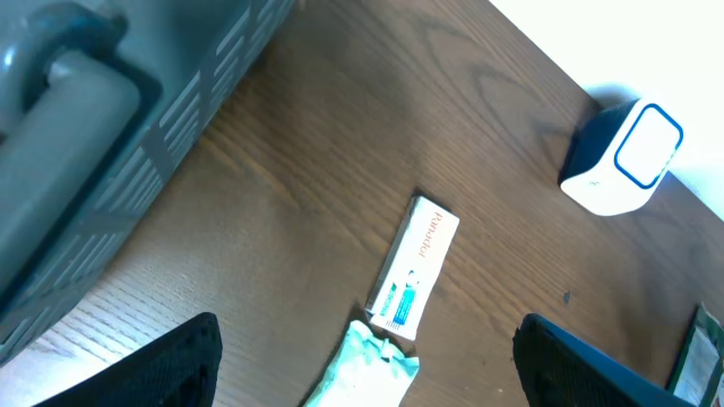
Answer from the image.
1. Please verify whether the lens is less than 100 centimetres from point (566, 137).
Yes.
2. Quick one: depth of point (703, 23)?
Depth: 37.6 centimetres.
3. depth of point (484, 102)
Roughly 43.5 centimetres.
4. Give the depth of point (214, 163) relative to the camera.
31.7 centimetres.
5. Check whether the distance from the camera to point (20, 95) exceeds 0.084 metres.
Yes.
